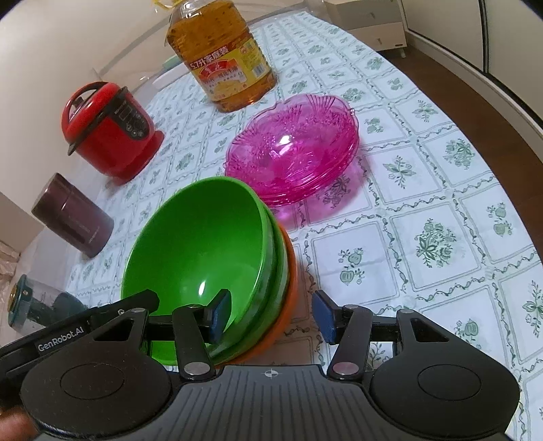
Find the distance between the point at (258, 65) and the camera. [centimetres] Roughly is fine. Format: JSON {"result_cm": 48}
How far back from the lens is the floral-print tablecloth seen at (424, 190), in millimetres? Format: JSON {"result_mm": 243}
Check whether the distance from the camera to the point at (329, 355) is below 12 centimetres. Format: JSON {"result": false}
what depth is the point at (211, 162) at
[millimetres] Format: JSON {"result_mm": 444}
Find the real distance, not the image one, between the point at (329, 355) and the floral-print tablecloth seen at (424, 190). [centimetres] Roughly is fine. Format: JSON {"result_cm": 20}
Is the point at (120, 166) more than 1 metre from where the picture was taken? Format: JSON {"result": false}
